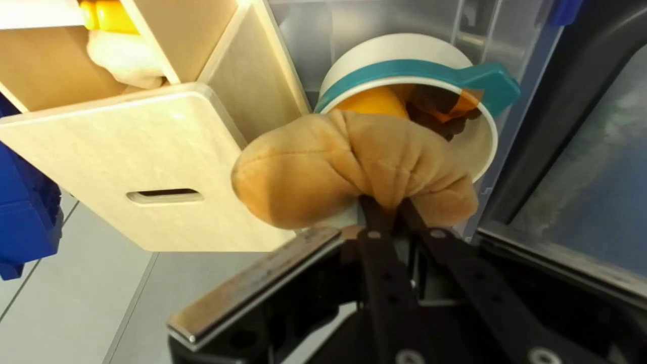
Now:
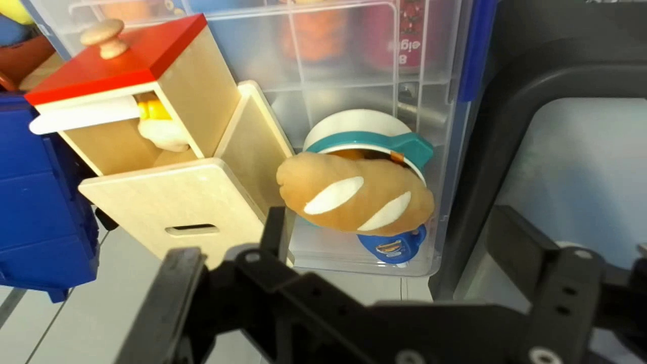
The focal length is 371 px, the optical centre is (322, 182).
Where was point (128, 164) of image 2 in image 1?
[71, 100]
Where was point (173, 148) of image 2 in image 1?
[140, 82]
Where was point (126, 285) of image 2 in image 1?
[101, 258]
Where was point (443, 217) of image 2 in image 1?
[486, 189]
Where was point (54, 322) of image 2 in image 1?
[16, 299]
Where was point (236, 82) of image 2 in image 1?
out of view
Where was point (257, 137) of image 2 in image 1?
[259, 67]
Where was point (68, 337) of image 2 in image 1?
[34, 314]
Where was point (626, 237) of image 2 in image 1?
out of view
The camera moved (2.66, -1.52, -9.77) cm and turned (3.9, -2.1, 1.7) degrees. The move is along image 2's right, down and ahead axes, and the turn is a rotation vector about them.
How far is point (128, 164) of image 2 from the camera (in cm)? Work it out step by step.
Same point in image 1: (71, 100)
Lens distortion: small
With the camera's turn undone = (71, 100) rotated by (-3.9, 2.1, -1.7) degrees = (91, 135)
Parallax in x = 91 - 128 = -37 px
Pixels from centre = 91 - 322 = -231 px
Depth = (focal length · move right - pixels from centre · move ahead) / parallax = (371 · 2.66 - (-231) · (-9.77)) / (-37) = (986.86 - 2256.87) / (-37) = -1270.01 / (-37) = 34.3 cm
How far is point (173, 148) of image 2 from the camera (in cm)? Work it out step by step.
Same point in image 1: (140, 82)
Lens distortion: small
With the camera's turn undone = (140, 82) rotated by (-3.9, 2.1, -1.7) degrees = (157, 115)
Parallax in y = 115 - 148 = -33 px
Pixels from centre = 115 - 182 = -67 px
Depth = (focal length · move down - pixels from centre · move ahead) / parallax = (371 · (-1.52) - (-67) · (-9.77)) / (-33) = (-563.92 - 654.59) / (-33) = -1218.51 / (-33) = 36.9 cm
